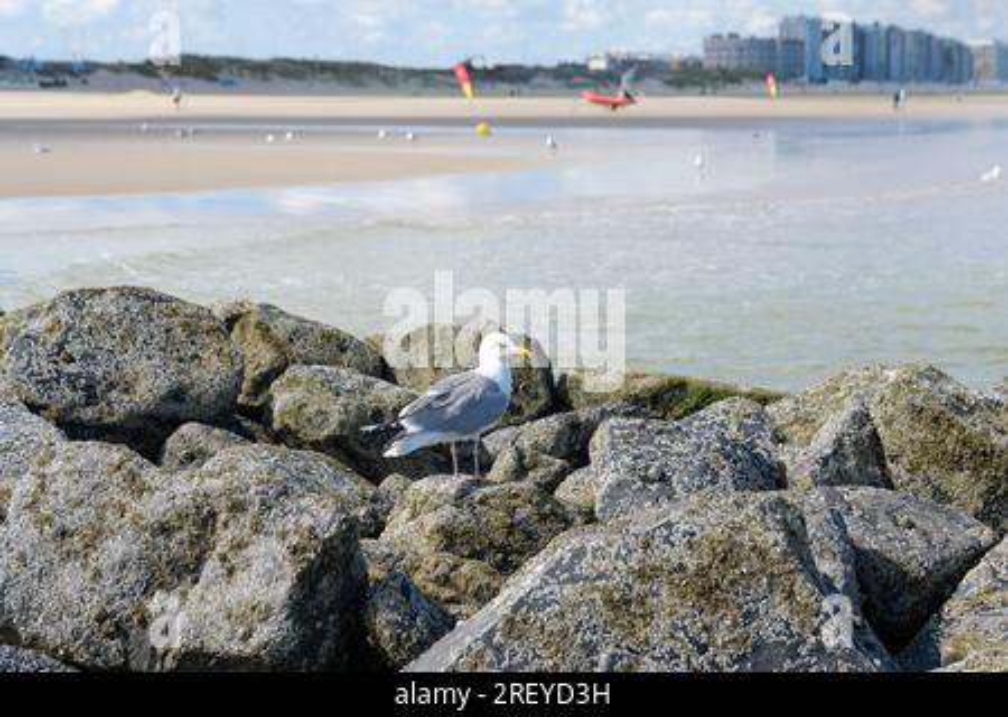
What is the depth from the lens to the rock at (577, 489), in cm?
828.1
